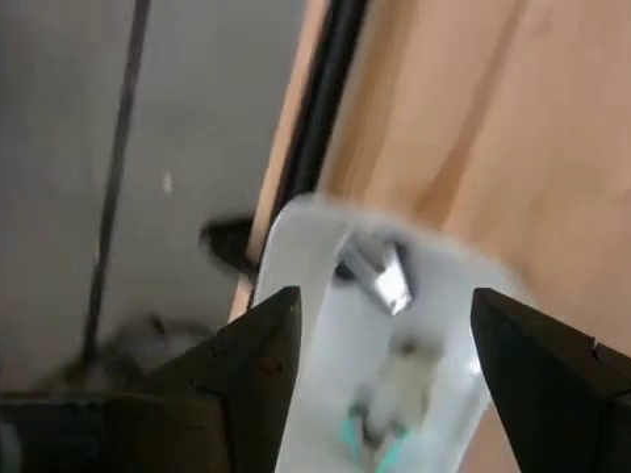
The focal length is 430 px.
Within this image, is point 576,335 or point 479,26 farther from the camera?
point 479,26

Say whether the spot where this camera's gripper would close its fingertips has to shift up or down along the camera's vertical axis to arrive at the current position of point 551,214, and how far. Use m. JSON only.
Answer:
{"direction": "up", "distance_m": 0.032}

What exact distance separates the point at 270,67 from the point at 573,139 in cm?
126.1

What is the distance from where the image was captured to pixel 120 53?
5.495 feet

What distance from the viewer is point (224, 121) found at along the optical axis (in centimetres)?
146.5

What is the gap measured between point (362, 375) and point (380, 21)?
0.789 feet

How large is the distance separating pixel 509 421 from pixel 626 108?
203mm

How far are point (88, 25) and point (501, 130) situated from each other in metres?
1.954

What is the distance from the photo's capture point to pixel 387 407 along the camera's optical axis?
0.975 feet

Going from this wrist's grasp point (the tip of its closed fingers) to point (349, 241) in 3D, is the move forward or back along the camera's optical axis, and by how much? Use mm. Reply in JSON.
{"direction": "forward", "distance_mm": 159}

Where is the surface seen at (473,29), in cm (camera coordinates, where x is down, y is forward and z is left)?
(-12.2, 24.2, -9.3)

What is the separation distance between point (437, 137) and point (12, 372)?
2.729 meters

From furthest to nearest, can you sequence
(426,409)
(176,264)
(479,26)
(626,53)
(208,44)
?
(176,264), (208,44), (426,409), (479,26), (626,53)

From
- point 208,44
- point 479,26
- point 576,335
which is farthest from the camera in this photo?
point 208,44

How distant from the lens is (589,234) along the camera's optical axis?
22.2 centimetres

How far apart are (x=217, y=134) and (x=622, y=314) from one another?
55.79 inches

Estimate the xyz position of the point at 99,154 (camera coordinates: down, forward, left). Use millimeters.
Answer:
(-330, 1795, 863)

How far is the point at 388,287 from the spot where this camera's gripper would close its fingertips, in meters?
0.169

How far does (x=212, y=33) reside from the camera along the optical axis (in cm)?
144.8

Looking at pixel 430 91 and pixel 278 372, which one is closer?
pixel 278 372

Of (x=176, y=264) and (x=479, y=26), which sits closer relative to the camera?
(x=479, y=26)

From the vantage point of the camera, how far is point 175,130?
158.0 cm

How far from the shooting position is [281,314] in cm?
8.7

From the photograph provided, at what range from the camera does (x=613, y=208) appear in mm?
215

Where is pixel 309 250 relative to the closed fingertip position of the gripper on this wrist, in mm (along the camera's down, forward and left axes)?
(-12, 145, 24)

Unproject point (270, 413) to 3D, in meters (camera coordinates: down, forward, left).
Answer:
(0.031, 0.075, 0.008)

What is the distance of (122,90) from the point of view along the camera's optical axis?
168.7cm
